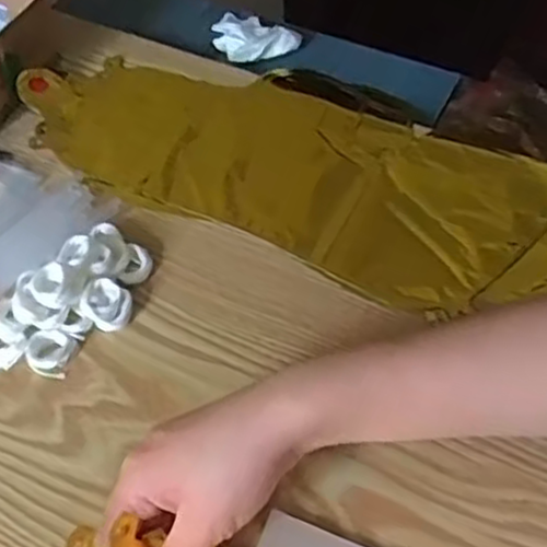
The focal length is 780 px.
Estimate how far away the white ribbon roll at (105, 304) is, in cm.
49.2
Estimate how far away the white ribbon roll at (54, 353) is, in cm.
47.5
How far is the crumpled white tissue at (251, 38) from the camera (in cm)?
70.7
